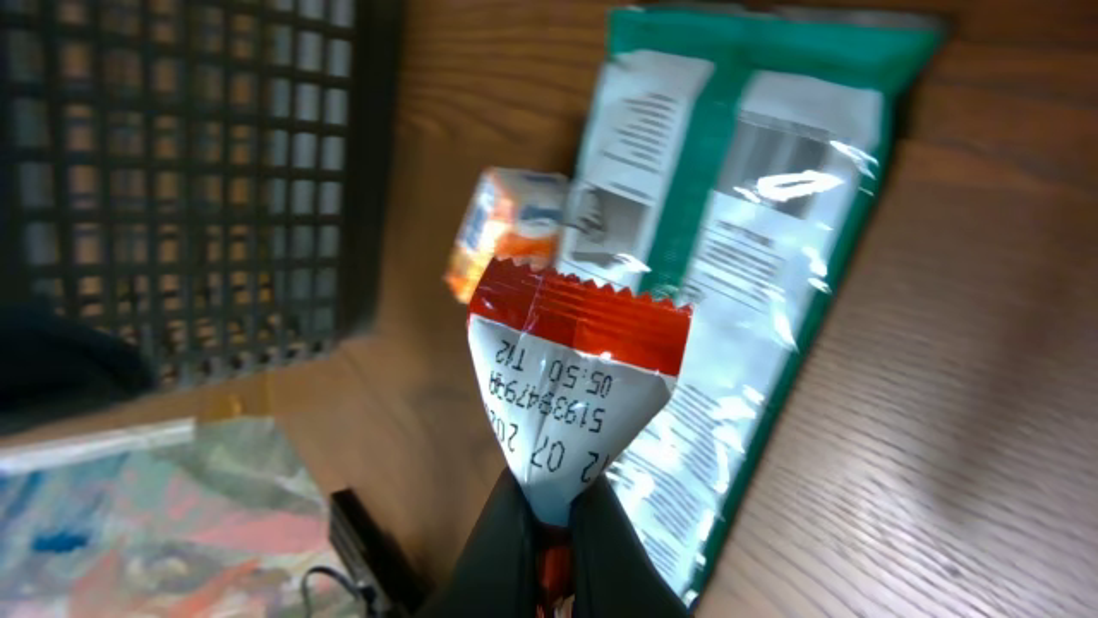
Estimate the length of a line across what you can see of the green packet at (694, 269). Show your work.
Real size ≈ 12.1 cm
Edges: (567, 218), (821, 321)
Size in pixels = √((821 − 567)² + (321 − 218)²) = 274 px
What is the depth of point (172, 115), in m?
0.37
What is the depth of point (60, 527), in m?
0.78
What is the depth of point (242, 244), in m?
0.42
